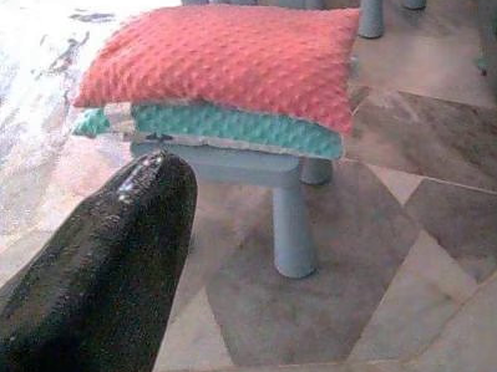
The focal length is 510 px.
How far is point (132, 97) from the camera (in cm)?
77.0
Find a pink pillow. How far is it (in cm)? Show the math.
Position in the image: (259, 59)
Edge pixels: (99, 54), (348, 70)
Span in the image = √((348 - 99)² + (70 - 54)²) = 250 px
Actual span ≈ 39.8 cm
Distance = focal length × actual span / span in the image = 510 × 39.8 / 250 = 81.2 cm
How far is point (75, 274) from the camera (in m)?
0.063
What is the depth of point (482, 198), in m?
1.153
